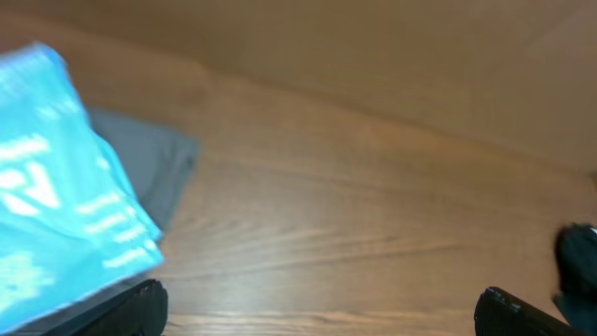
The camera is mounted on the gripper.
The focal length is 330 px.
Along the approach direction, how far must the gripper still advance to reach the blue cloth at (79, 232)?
18.4 centimeters forward.
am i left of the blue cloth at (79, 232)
no
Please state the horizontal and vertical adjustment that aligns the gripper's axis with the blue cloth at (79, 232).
23.2 centimeters left, then 10.6 centimeters down.
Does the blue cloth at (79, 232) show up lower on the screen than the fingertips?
No.
